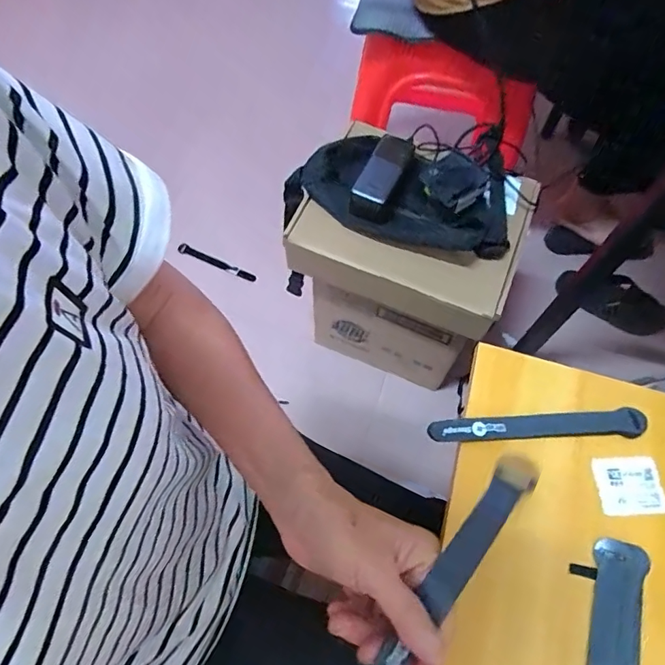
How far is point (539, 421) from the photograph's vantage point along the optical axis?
1.378 ft

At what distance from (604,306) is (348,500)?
3.602ft

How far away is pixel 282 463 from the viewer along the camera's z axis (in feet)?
0.958

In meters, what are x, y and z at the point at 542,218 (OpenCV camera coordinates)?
(0.531, -0.285, 1.184)

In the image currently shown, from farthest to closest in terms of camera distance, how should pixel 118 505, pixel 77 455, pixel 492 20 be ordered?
pixel 492 20 > pixel 118 505 > pixel 77 455

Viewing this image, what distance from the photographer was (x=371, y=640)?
0.801 feet

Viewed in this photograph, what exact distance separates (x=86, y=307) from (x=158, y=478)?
0.345ft

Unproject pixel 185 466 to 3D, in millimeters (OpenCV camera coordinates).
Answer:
(-95, 88, 310)

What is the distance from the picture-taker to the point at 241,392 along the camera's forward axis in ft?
1.063

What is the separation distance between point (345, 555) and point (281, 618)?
11.87 inches

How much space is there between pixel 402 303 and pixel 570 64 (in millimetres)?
391

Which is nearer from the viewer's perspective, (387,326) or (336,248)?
(336,248)

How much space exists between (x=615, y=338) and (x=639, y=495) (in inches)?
30.52

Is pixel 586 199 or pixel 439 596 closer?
pixel 439 596

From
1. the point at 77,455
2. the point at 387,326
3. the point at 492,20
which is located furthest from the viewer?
the point at 387,326

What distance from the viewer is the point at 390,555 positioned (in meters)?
0.252

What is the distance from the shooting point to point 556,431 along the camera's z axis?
16.50 inches

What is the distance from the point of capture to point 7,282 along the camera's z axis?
0.195 m

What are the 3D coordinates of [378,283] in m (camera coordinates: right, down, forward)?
(0.068, -0.069, 0.687)

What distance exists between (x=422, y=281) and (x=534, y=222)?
2.264 feet

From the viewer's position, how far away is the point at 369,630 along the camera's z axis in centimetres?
24.9

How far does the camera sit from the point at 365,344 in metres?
0.938

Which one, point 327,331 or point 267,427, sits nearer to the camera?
point 267,427
